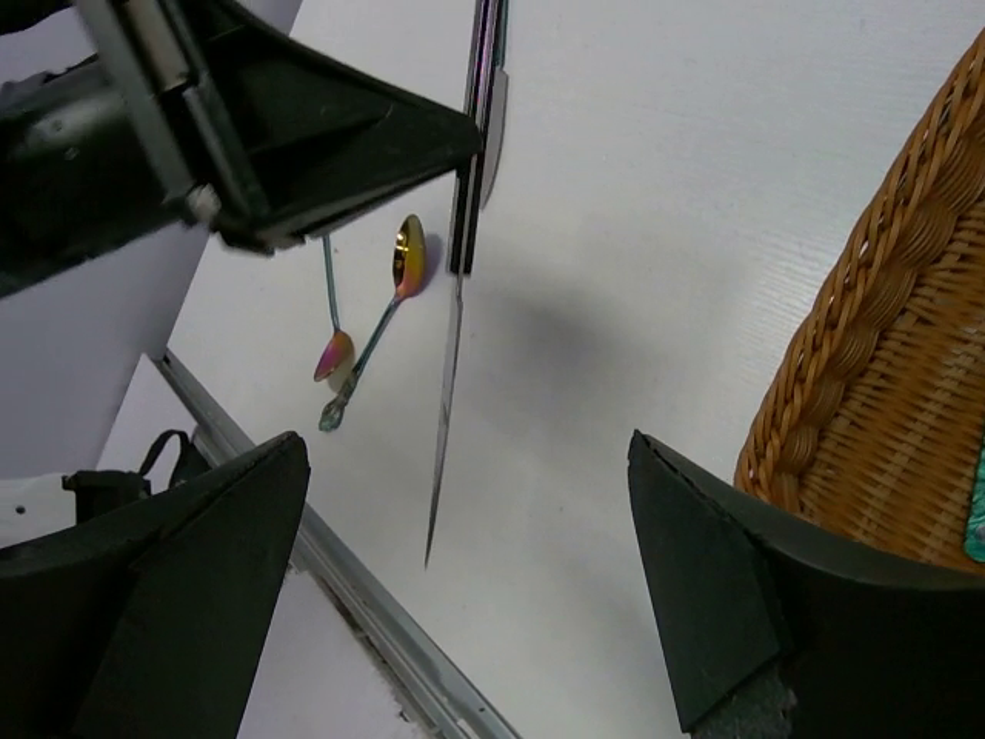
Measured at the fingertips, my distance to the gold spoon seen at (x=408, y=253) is 347 mm.
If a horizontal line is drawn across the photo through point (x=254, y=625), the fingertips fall above it.
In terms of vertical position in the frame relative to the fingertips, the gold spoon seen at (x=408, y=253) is further up.
